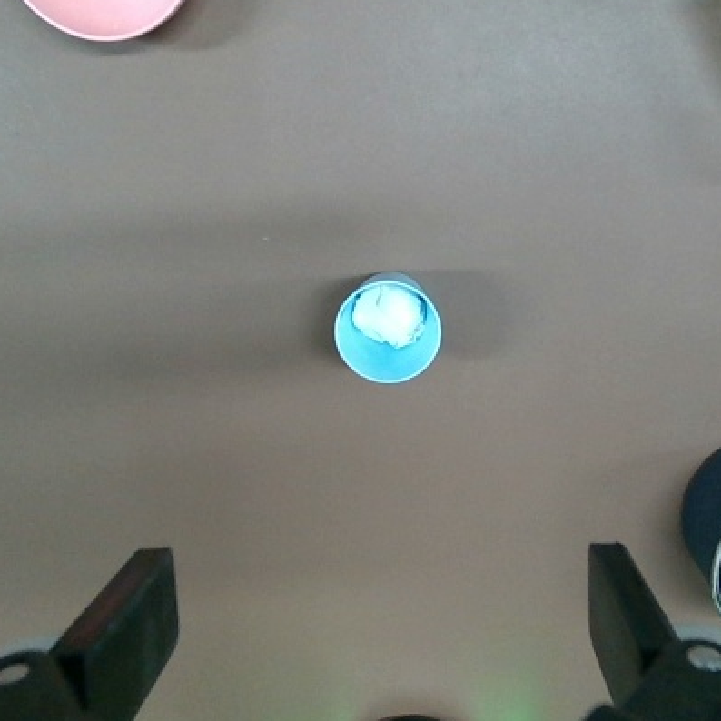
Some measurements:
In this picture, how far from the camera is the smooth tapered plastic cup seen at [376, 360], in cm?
55.3 cm
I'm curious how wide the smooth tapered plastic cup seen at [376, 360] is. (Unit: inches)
3.2 in
